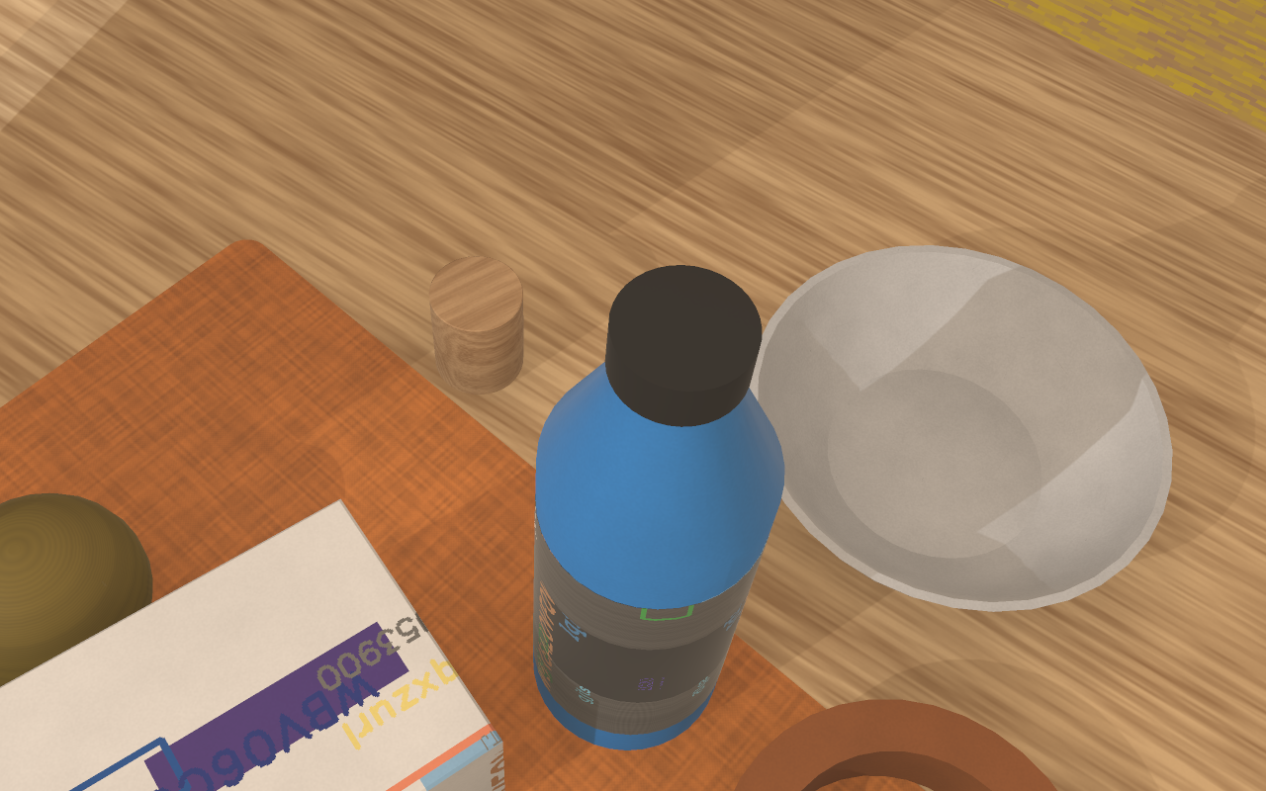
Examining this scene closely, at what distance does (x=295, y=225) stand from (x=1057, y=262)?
288mm

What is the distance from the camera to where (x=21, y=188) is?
1.594ft

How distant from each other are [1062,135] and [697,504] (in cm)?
33.5

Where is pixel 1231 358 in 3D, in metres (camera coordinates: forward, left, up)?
(0.483, -0.220, 0.014)

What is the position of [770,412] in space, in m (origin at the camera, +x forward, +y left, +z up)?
(0.427, -0.045, -0.006)

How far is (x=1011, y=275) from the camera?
1.492 ft

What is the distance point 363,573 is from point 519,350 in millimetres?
119

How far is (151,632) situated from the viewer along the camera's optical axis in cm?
33.8

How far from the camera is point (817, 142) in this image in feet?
1.727

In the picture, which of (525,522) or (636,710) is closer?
(636,710)

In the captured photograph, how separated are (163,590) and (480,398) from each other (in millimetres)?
119

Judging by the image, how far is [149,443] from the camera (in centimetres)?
43.3

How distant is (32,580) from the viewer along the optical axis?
1.137ft

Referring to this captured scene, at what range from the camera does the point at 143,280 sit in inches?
18.42

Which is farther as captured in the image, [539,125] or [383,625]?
[539,125]

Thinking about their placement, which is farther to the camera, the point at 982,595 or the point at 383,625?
the point at 982,595

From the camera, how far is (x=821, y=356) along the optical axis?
1.486 ft

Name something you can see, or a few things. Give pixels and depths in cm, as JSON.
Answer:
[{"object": "ball", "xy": [63, 576], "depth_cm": 35.0}, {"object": "bottle", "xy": [652, 511], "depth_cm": 27.5}]
